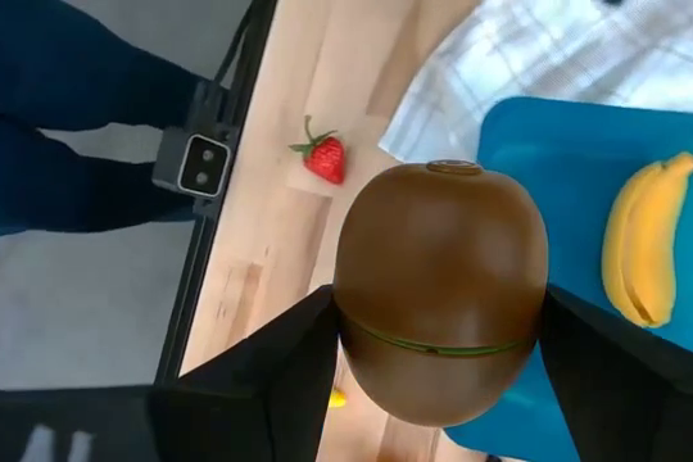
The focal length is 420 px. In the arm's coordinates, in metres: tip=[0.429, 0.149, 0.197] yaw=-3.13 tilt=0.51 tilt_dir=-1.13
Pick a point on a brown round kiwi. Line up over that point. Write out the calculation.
Brown round kiwi: at (442, 308)
Going straight down, the gripper lands at: (443, 303)
Offset right in the picture ≈ 0.004 m
Offset up in the picture ≈ 0.001 m
Picture right, in the arm's axes = (cos(yaw), sin(yaw)) = (cos(-3.13), sin(-3.13)) = (-1.000, -0.012)
Picture up, in the arm's axes = (-sin(yaw), cos(yaw)) = (0.012, -1.000)
Move = offset right × picture right + offset up × picture up = 0.004 × (-1.000, -0.012) + 0.001 × (0.012, -1.000) = (-0.004, -0.001) m
Goal = tip + move = (0.429, 0.149) + (-0.004, -0.001) = (0.425, 0.148) m
Distance to move = √((-0.004)² + (-0.001)²) = 0.004 m
Already lined up (within 0.02 m)? 0.004 < 0.02, so yes
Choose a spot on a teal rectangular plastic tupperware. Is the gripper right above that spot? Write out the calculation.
Teal rectangular plastic tupperware: at (569, 193)
Going straight down, the gripper lands at: (443, 303)
Offset right in the picture ≈ 0.060 m
Offset up in the picture ≈ 0.062 m
Picture right, in the arm's axes = (cos(yaw), sin(yaw)) = (cos(-3.13), sin(-3.13)) = (-1.000, -0.012)
Picture up, in the arm's axes = (-sin(yaw), cos(yaw)) = (0.012, -1.000)
Move = offset right × picture right + offset up × picture up = 0.060 × (-1.000, -0.012) + 0.062 × (0.012, -1.000) = (-0.059, -0.063) m
Goal = tip + move = (0.429, 0.149) + (-0.059, -0.063) = (0.370, 0.086) m
Distance to move = √((-0.059)² + (-0.063)²) = 0.086 m
Lined up (within 0.02 m)? 0.086 ≥ 0.02, so no
